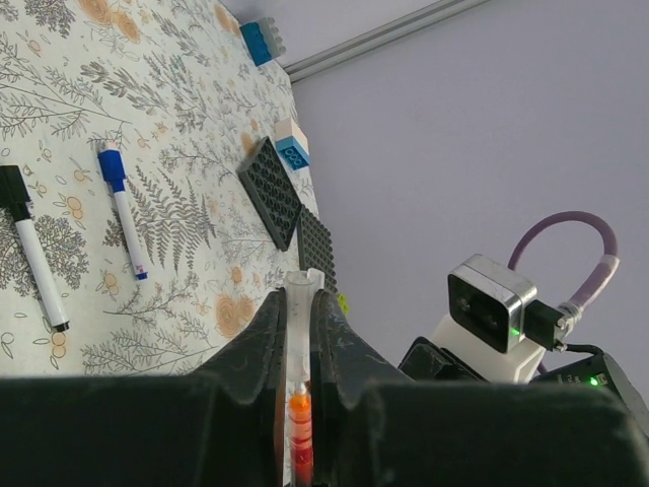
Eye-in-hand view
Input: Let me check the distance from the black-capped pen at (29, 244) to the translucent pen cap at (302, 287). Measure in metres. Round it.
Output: It's about 0.21 m.
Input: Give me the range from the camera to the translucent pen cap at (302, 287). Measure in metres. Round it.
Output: Roughly 0.13 m.
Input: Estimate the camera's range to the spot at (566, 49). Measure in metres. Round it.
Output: It's roughly 0.76 m from the lens.
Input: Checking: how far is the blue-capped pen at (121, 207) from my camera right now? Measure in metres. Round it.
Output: Close to 0.33 m.
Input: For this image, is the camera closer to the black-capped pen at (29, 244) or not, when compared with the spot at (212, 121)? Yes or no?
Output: yes
